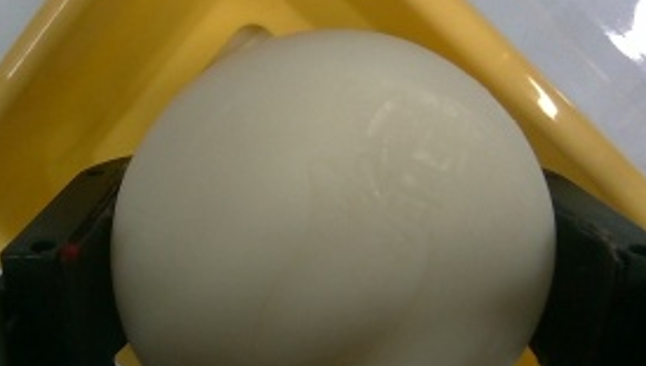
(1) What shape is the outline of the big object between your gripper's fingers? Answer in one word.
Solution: Round
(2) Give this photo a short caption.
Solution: White rounded object between black gripper fingers
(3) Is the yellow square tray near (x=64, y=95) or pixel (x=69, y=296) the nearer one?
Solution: Pretty sure it's pixel (x=69, y=296).
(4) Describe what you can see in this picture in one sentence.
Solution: A smooth, rounded white object sits between two black gripper fingers, with a yellow tray-like container behind it on a pale, shiny surface.
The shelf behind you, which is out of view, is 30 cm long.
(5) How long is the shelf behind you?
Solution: 30 cm
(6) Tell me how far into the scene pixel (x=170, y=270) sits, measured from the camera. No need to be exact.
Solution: That's 0.07 m.
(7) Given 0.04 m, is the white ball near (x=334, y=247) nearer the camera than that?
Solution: No.
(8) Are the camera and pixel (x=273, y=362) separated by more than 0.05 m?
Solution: Yes.
